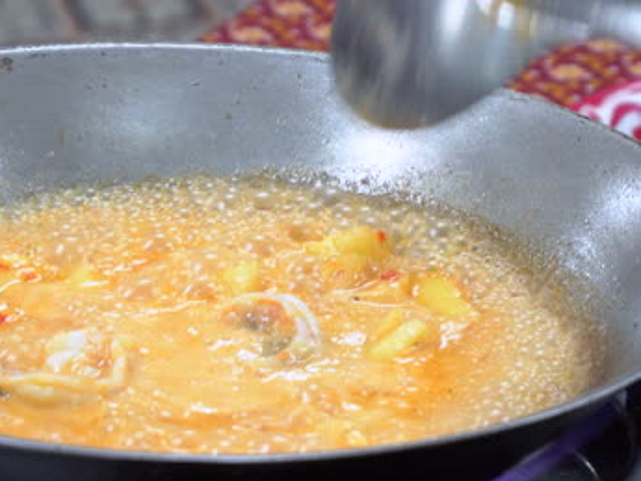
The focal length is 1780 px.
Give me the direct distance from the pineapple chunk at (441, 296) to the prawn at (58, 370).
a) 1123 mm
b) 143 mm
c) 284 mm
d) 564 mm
b)
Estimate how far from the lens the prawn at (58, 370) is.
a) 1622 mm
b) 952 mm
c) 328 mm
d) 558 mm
d)
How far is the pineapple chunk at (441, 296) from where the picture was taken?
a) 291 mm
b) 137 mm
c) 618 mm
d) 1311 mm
c)
